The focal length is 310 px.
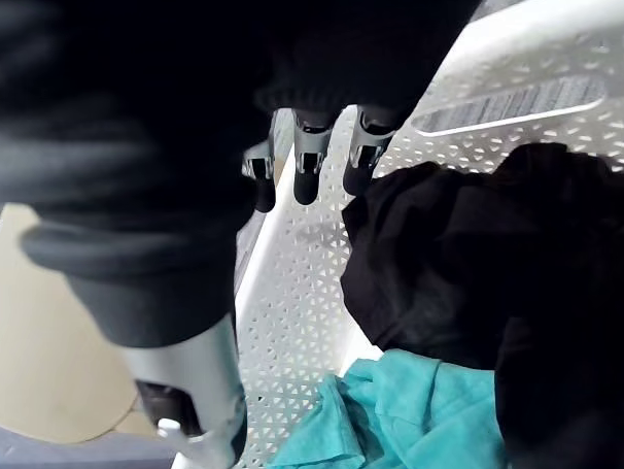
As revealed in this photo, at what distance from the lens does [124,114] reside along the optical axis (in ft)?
0.13

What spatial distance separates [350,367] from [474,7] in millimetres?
261

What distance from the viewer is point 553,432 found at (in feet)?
0.44

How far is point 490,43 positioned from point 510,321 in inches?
5.70

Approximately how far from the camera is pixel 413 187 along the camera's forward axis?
0.794ft

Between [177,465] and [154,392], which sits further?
[177,465]

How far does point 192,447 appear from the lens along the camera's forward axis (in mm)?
68

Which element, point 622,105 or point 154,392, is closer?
point 154,392

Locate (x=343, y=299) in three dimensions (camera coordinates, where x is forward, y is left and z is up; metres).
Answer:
(0.281, -0.028, -0.059)

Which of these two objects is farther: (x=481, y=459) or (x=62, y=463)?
(x=62, y=463)

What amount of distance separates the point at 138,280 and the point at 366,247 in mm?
210

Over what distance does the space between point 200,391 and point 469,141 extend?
0.821 ft

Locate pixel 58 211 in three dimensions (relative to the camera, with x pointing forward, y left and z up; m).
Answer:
(0.043, 0.036, 0.003)

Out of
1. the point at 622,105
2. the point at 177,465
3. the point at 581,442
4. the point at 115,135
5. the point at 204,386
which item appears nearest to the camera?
the point at 115,135

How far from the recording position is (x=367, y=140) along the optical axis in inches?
5.60

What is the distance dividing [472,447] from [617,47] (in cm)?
20.6

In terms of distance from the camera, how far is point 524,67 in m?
0.17

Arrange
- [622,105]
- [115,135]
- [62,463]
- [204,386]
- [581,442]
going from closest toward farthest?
[115,135] → [204,386] → [581,442] → [622,105] → [62,463]

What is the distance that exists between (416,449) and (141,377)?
0.18 metres

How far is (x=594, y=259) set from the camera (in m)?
0.15

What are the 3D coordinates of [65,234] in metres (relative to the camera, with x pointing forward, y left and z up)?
(0.044, 0.036, 0.000)

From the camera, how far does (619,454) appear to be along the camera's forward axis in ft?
0.40

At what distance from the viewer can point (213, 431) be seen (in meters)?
0.07
